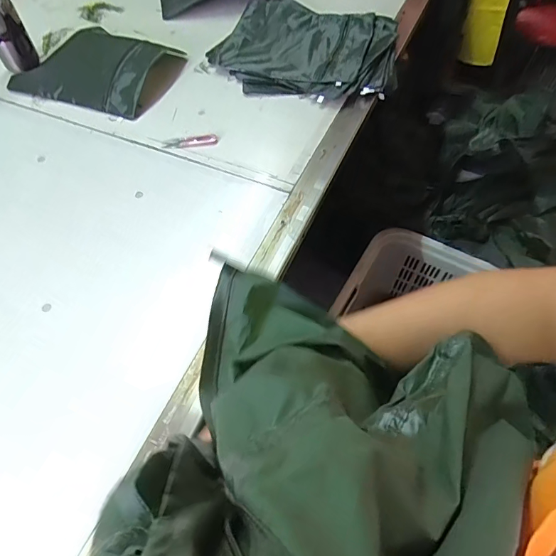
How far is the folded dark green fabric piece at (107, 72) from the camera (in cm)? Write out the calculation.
Endpoints: (7, 86), (187, 57)
True size ≈ 39.1 cm
Apparent size = √((187 − 7)² + (86 − 57)²) = 182 px
Focal length ≈ 410 px
Depth = focal length × true size ÷ apparent size = 410 × 39.1 ÷ 182 = 88.1 cm
